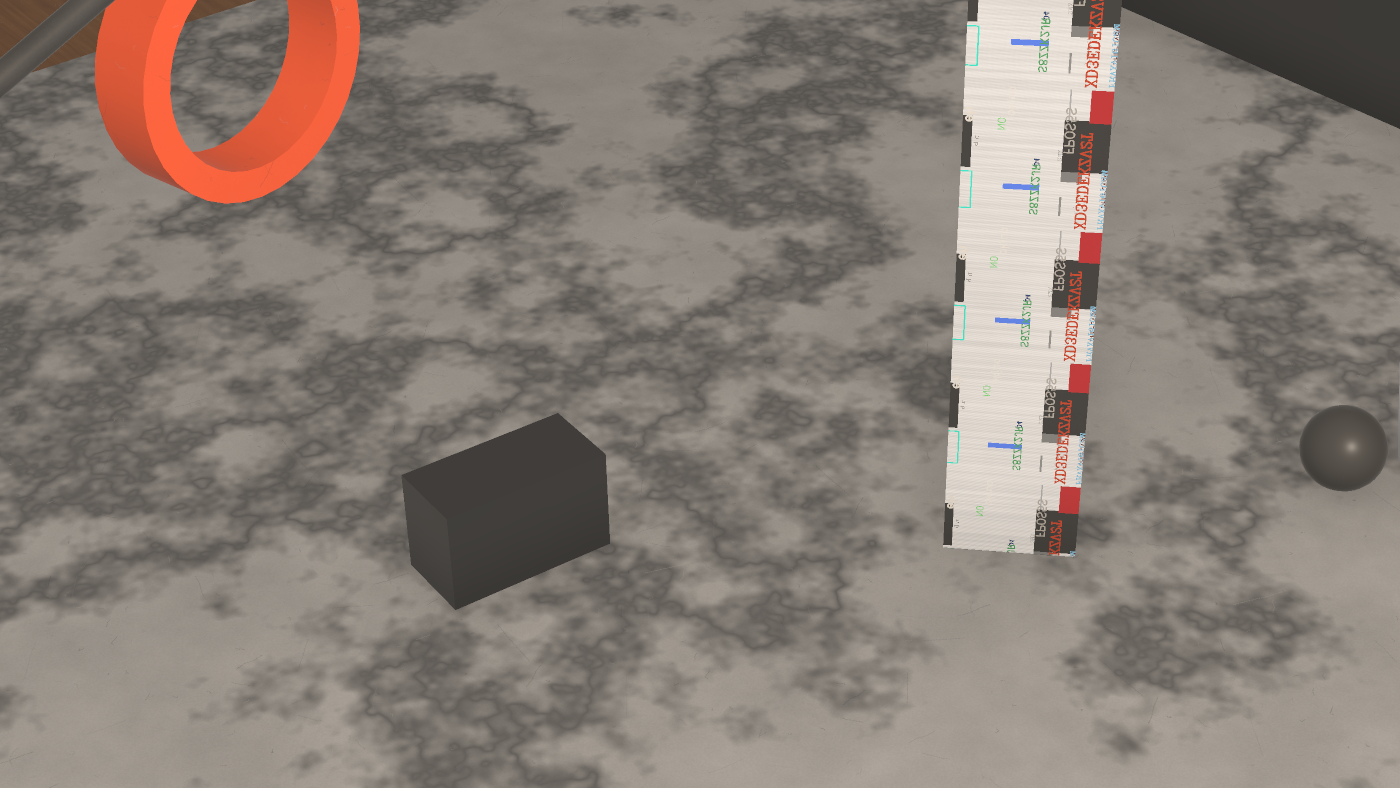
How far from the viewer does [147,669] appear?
103.5 centimetres

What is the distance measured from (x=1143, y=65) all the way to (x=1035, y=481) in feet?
1.645

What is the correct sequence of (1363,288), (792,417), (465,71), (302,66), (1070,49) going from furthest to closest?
(465,71) > (1363,288) > (792,417) > (1070,49) > (302,66)

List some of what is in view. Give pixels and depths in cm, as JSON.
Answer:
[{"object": "block", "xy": [506, 510], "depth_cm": 105.5}]

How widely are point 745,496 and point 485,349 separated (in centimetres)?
18.4

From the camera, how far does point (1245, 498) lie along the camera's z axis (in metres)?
1.121

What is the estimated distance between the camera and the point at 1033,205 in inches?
38.96

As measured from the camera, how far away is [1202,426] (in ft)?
3.836

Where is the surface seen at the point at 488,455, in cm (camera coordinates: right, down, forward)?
(-9.4, 2.7, 107.5)

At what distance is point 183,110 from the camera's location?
146.4 centimetres

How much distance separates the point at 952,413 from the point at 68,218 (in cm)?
56.4

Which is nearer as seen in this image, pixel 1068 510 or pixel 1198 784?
pixel 1198 784

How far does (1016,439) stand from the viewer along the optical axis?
105.5 centimetres

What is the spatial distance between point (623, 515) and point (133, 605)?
0.223 metres

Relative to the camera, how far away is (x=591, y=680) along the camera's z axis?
40.31 inches

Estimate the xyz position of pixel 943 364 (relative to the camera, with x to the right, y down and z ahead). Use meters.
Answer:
(0.122, -0.015, 1.218)

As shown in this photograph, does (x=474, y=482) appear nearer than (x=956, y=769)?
No

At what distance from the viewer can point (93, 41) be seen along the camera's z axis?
7.529ft
